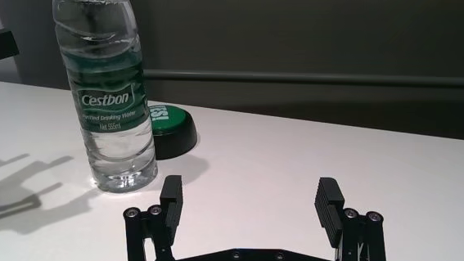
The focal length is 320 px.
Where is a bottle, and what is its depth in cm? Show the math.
Location: (96, 31)
Edges: (68, 74), (141, 58)
Span in pixels = sqrt((141 - 68)^2 + (74 - 58)^2) = 75 px
True span ≈ 5.8 cm
Distance = focal length * true span / span in pixels = 320 * 5.8 / 75 = 24.7 cm
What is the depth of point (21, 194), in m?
0.31
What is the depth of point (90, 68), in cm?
24.3
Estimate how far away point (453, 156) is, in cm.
36.7
